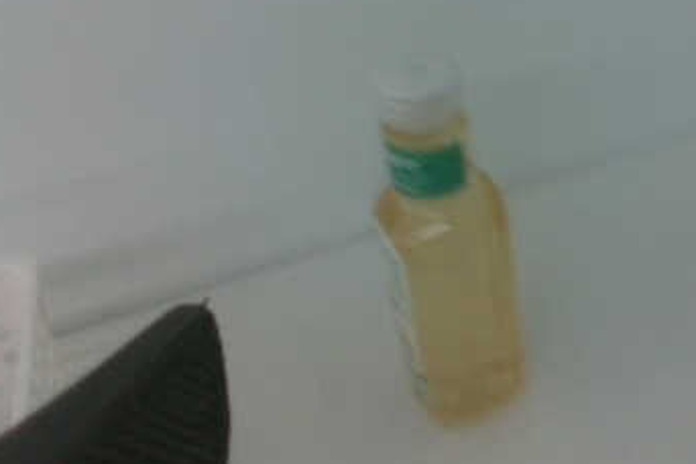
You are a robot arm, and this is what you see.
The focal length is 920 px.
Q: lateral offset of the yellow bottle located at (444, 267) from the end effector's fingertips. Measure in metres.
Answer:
Left 0.019 metres.
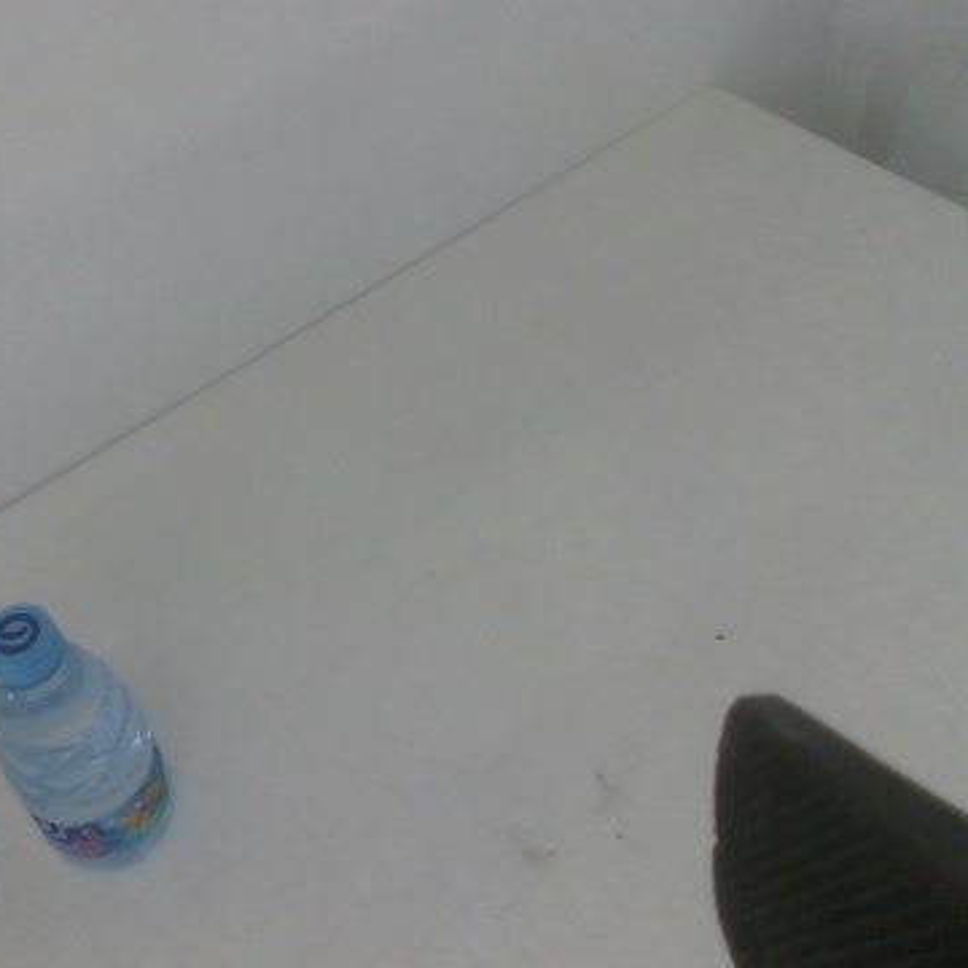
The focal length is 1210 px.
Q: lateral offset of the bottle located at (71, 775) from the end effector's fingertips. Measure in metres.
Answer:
Left 0.105 metres.
